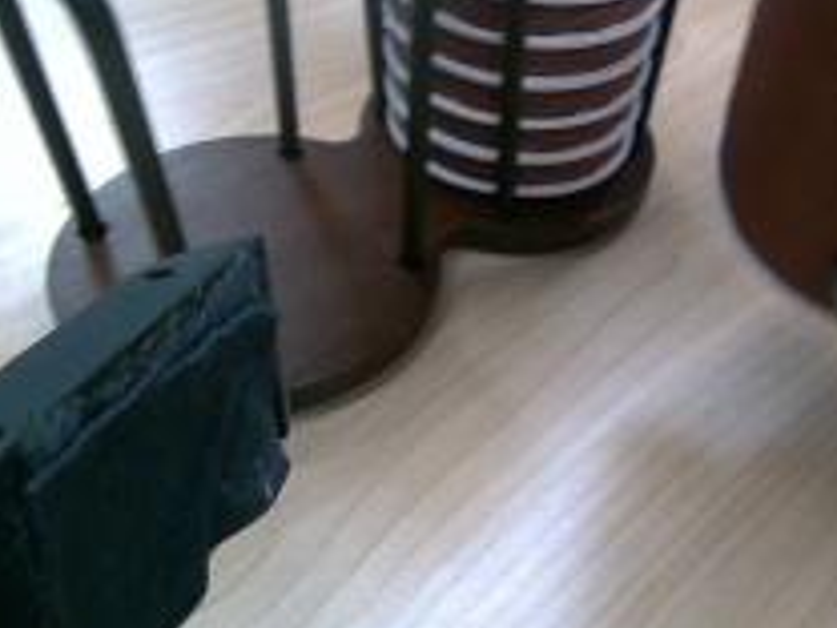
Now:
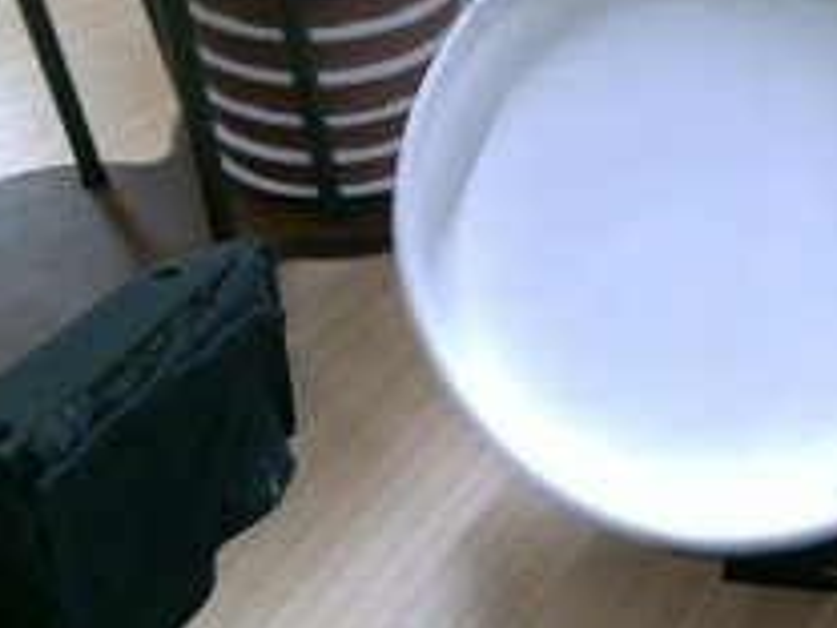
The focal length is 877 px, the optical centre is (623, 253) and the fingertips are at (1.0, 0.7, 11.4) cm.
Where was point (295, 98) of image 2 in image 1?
[498, 99]
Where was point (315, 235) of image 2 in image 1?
[486, 229]
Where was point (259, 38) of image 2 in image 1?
[480, 39]
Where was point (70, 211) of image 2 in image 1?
[262, 179]
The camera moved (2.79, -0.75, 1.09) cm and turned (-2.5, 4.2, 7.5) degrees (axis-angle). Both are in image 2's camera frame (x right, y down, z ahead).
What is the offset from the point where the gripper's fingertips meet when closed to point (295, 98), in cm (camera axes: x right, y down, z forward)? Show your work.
In image 1: (498, 99)
Lens distortion: small
Corrected for the turn = (498, 99) rotated by (2.5, -4.2, -7.5) degrees = (408, 79)
Parallax in x = 408 - 295 = 113 px
Pixels from centre = 408 - 623 = -215 px
Depth = (focal length × move right - pixels from centre × move ahead) / parallax = (877 × 2.79 - (-215) × 1.09) / 113 = (2446.83 - (-234.35)) / 113 = 2681.18 / 113 = 23.7 cm
Right of the camera = (x - centre x) × depth / focal length = (295 - 623) × 23.7 / 877 = -8.9 cm
Down from the camera = (y - centre y) × depth / focal length = (98 - 253) × 23.7 / 877 = -4.2 cm
Offset = (right, down, depth) - fingertips = (-8.9, -4.2, 23.7) - (1.0, 0.7, 11.4) = (-9.9, -4.9, 12.3) cm
Between the fingers? no
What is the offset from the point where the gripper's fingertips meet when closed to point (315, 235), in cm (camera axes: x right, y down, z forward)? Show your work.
In image 1: (486, 229)
Lens distortion: small
Corrected for the turn = (486, 229) rotated by (2.5, -4.2, -7.5) degrees = (415, 213)
Parallax in x = 415 - 315 = 100 px
Pixels from centre = 415 - 623 = -208 px
Depth = (focal length × move right - pixels from centre × move ahead) / parallax = (877 × 2.79 - (-208) × 1.09) / 100 = (2446.83 - (-226.72)) / 100 = 2673.55 / 100 = 26.7 cm
Right of the camera = (x - centre x) × depth / focal length = (315 - 623) × 26.7 / 877 = -9.4 cm
Down from the camera = (y - centre y) × depth / focal length = (235 - 253) × 26.7 / 877 = -0.5 cm
Offset = (right, down, depth) - fingertips = (-9.4, -0.5, 26.7) - (1.0, 0.7, 11.4) = (-10.4, -1.2, 15.3) cm
Between the fingers? no
